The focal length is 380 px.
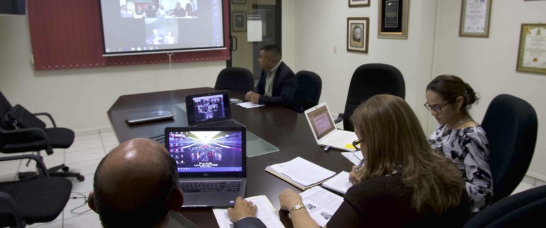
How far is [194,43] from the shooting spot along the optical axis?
17.1 ft

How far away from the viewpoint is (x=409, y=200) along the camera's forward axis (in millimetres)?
1124

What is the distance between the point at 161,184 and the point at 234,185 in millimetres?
740

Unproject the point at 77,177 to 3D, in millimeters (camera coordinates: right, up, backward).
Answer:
(-1763, -570, -3424)

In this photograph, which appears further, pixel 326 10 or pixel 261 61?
pixel 326 10

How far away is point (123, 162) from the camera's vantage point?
0.88 meters

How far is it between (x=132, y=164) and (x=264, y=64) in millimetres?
2891

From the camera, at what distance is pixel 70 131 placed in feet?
11.7

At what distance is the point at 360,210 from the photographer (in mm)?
1104

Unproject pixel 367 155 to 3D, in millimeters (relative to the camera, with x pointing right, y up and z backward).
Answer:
(316, -140, -1292)

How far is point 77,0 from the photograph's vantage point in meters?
4.45

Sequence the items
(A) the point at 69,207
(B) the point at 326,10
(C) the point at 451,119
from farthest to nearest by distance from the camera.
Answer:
(B) the point at 326,10 > (A) the point at 69,207 > (C) the point at 451,119

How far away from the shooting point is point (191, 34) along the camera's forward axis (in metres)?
5.16

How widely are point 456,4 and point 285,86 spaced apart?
1.96m

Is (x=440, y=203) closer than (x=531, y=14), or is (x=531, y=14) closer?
(x=440, y=203)

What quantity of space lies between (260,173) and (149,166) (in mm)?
951

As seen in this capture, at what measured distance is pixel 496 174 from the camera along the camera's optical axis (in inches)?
66.2

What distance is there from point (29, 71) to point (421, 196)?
4687 mm

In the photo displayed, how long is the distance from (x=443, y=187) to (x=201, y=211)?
0.86 metres

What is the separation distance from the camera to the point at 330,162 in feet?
6.40

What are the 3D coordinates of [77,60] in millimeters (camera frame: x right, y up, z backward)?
(-2369, 653, -4599)

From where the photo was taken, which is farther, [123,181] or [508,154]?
[508,154]

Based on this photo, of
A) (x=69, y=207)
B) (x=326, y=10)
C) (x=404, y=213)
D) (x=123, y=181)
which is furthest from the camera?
(x=326, y=10)
